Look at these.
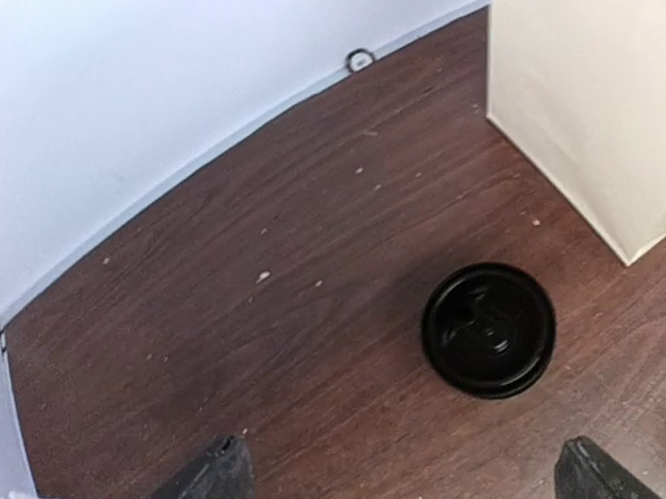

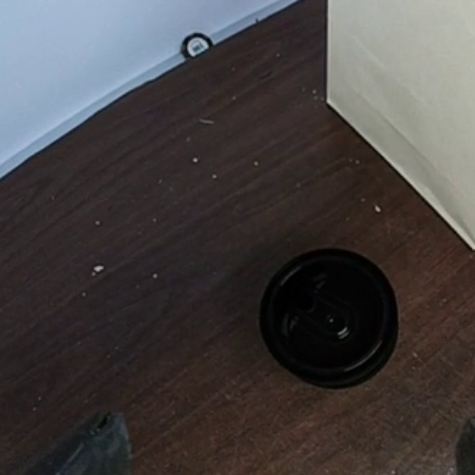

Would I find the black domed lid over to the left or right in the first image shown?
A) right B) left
A
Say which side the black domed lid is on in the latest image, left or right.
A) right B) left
A
